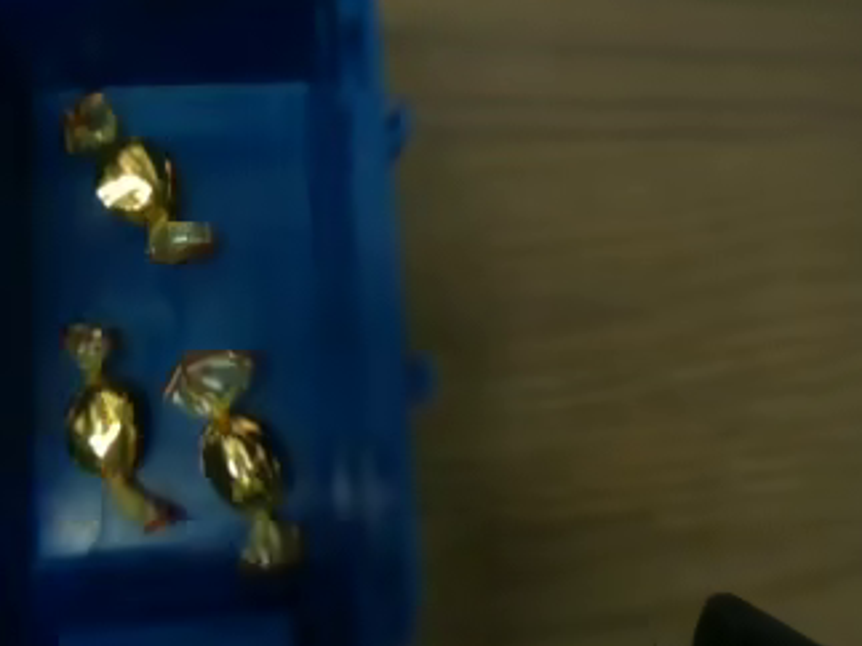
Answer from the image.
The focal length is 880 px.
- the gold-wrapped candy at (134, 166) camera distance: 23.9 centimetres
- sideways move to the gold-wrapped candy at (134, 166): Left: 5.1 centimetres
